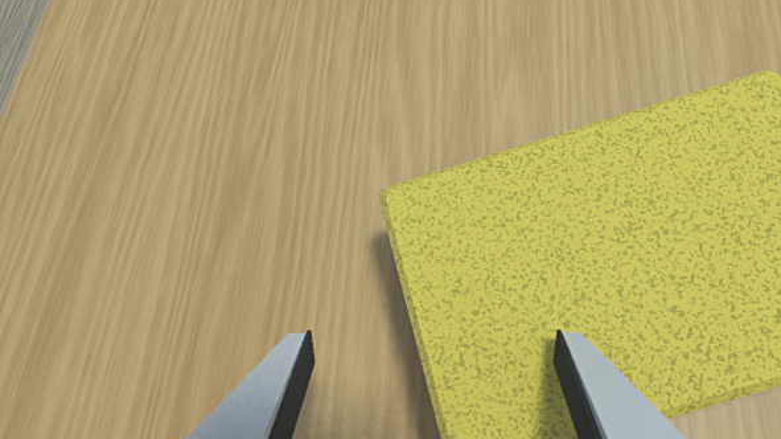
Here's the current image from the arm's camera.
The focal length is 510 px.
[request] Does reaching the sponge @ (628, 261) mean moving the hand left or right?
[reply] Right
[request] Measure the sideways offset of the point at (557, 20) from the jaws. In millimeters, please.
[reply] 46 millimeters to the right
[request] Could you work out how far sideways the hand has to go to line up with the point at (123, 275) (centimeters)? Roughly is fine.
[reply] 11 centimeters to the left
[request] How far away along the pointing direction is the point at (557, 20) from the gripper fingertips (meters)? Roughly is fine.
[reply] 0.11 meters
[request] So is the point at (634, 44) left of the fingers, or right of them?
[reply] Right
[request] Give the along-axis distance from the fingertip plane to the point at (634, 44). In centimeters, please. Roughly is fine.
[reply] 10 centimeters
